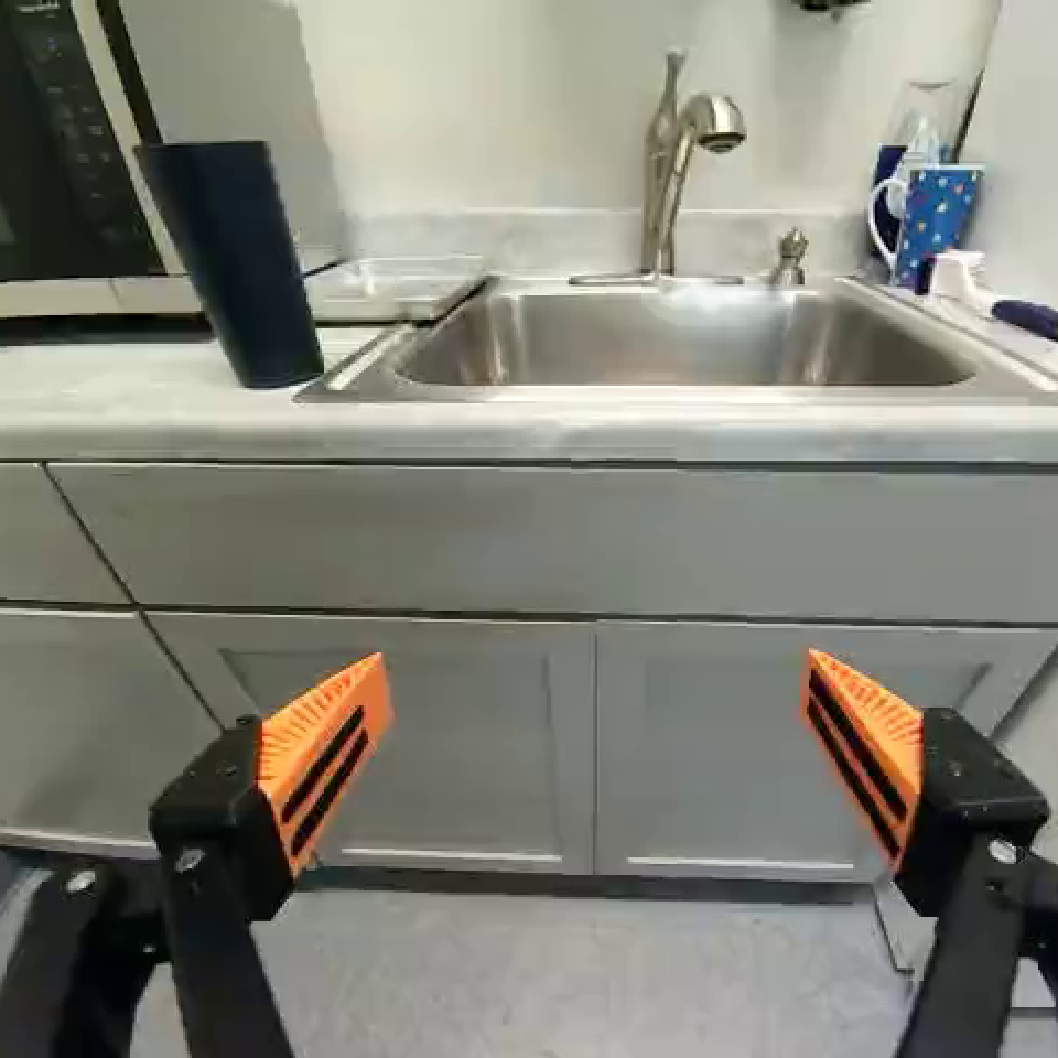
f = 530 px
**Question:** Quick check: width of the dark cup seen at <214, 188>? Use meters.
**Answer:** 0.079 m

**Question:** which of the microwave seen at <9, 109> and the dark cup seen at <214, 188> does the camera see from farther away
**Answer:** The microwave

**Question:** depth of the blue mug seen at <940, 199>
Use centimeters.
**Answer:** 68.2 cm

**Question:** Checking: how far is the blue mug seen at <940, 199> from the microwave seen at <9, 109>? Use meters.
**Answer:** 1.008 m

